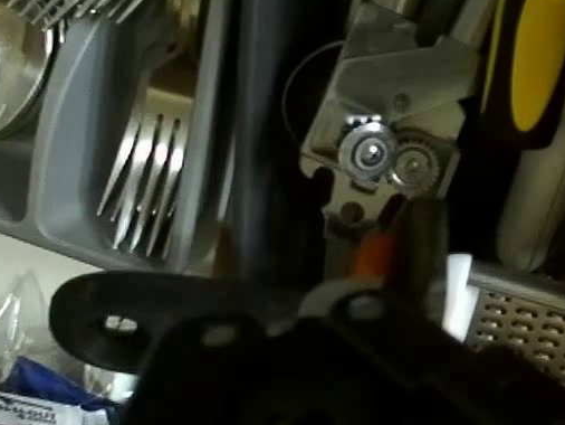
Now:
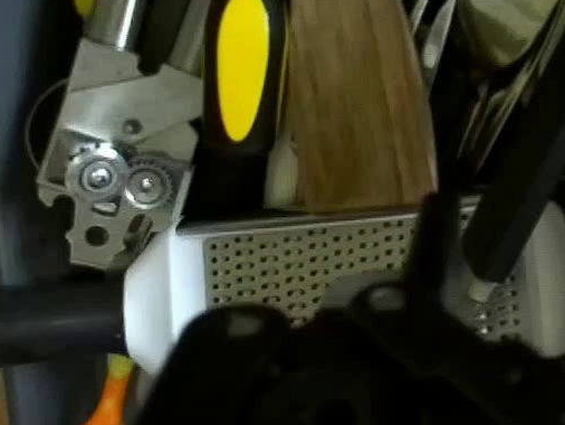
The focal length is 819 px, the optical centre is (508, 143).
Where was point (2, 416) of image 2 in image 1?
hidden
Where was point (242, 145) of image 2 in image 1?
[524, 134]
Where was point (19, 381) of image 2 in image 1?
hidden
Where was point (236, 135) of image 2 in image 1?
[522, 127]
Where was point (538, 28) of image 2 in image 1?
out of view
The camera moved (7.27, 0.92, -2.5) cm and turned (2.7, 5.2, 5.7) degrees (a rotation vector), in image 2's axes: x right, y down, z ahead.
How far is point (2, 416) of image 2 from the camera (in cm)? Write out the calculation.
Same point in image 1: hidden, so can't triangulate
Depth by eye ≈ 35.4 cm
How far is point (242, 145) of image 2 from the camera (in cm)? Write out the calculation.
Same point in image 1: (524, 134)
Lens distortion: small
Without the rotation = (524, 134) rotated by (-2.7, -5.2, -5.7) degrees = (451, 175)
Disparity in x = 451 - 242 = 209 px
Pixels from centre = 451 - 508 = -57 px
Depth = (focal length * move right - pixels from centre * move ahead) / disparity = (819 * 7.27 - (-57) * (-2.5)) / 209 = (5954.13 - 142.5) / 209 = 5811.63 / 209 = 27.8 cm
